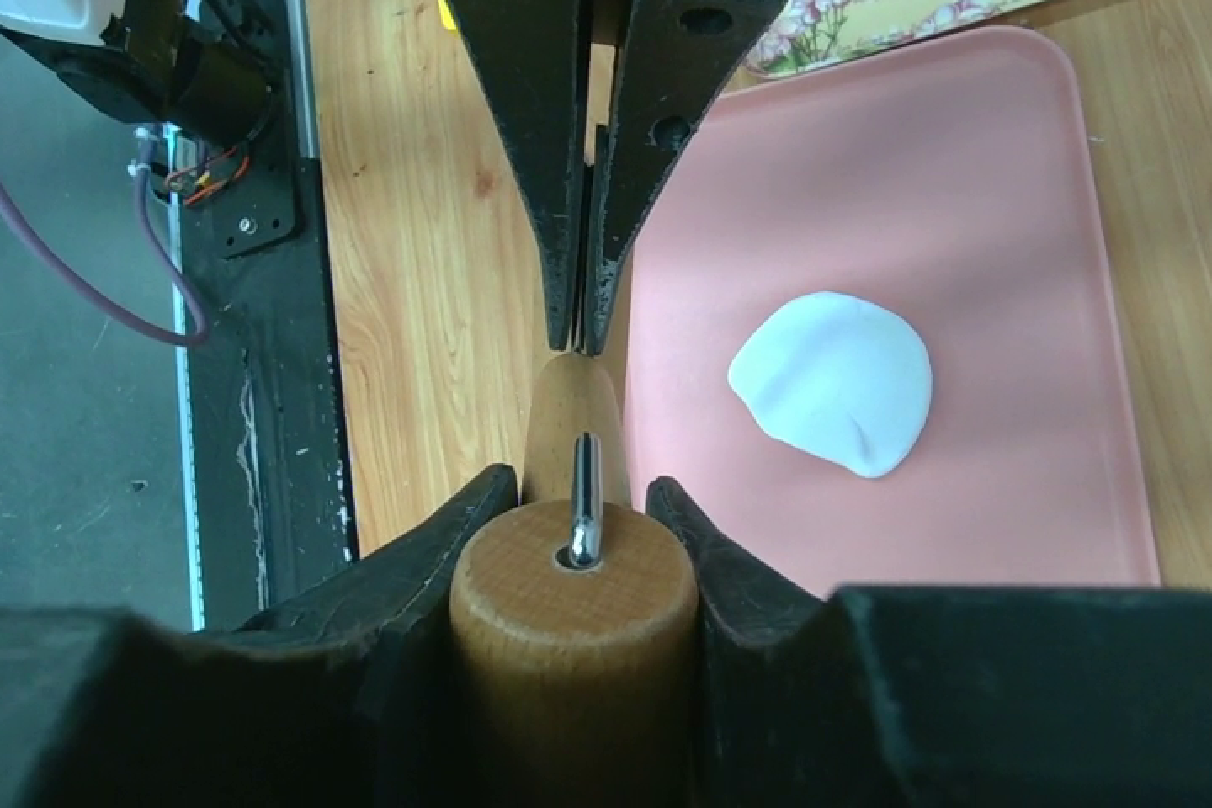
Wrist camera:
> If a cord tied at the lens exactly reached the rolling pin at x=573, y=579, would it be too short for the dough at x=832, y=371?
Yes.
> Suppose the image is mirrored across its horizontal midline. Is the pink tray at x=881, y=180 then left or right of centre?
Right.
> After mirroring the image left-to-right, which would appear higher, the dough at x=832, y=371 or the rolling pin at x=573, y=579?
The dough.
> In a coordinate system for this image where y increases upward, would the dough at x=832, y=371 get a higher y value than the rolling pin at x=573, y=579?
Yes.
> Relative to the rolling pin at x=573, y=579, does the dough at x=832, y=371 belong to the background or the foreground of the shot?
The background.
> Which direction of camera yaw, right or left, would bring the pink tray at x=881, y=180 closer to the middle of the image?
Right.
